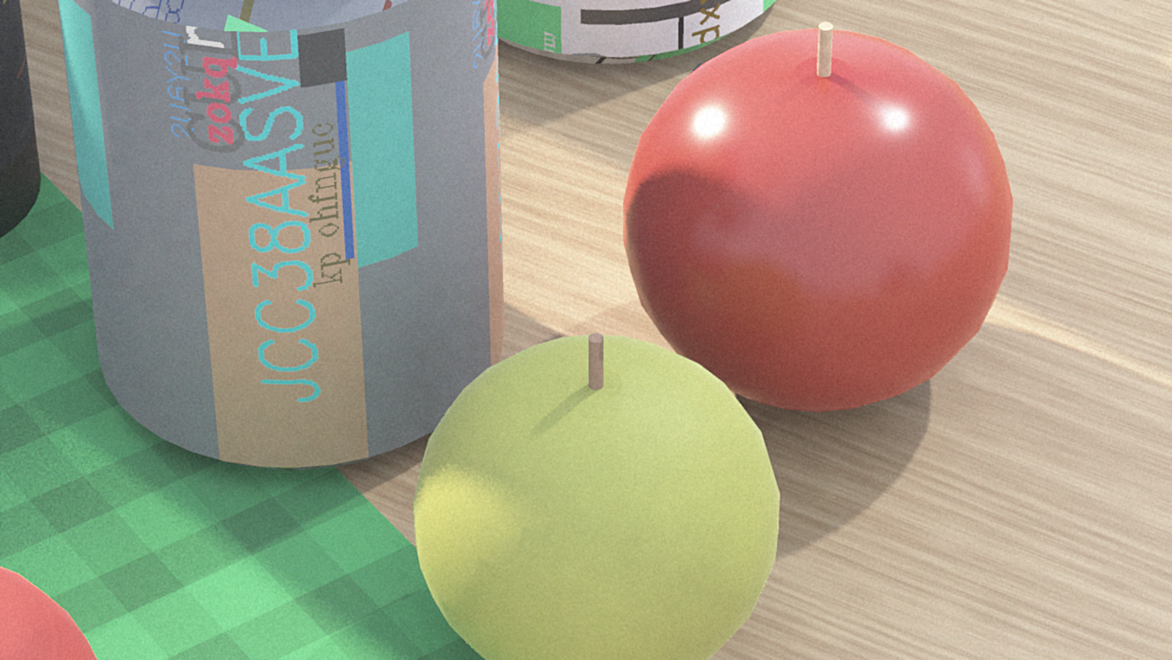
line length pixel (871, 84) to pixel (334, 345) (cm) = 10.7
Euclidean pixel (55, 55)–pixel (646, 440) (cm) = 23.3
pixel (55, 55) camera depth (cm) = 77.8
